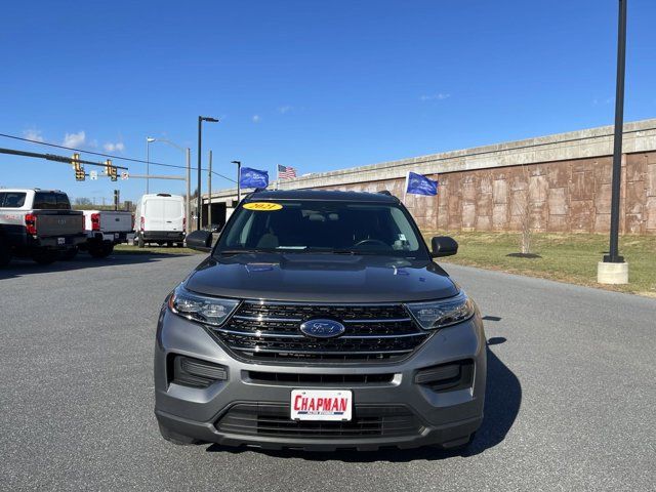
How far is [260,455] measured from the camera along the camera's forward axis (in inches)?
134

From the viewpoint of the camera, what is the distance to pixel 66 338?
6.66 m

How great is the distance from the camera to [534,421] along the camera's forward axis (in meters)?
4.08

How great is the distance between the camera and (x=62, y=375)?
5094 millimetres

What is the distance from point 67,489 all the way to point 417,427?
188 centimetres

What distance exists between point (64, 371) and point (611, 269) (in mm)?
12436

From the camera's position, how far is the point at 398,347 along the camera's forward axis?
290 centimetres

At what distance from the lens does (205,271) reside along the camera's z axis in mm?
3539

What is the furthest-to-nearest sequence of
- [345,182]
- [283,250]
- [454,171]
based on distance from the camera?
[345,182] → [454,171] → [283,250]

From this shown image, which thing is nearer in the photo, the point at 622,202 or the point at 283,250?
the point at 283,250

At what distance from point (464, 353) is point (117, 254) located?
22139 millimetres

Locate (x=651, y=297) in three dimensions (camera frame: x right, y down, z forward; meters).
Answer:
(6.57, 1.05, 11.42)

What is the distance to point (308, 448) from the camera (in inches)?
111

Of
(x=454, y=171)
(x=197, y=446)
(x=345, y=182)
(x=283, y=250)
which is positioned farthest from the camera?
(x=345, y=182)

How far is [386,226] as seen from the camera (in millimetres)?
4762

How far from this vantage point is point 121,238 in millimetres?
21250

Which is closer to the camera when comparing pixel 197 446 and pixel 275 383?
pixel 275 383

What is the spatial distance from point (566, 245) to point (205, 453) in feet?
93.9

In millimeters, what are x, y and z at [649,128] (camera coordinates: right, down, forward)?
(15774, -5761, 27578)

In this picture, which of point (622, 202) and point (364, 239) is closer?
point (364, 239)

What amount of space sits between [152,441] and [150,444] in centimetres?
5

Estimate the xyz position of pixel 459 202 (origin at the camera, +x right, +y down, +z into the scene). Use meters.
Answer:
(9.36, -3.09, 39.91)

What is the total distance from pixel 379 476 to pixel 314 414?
2.33 ft
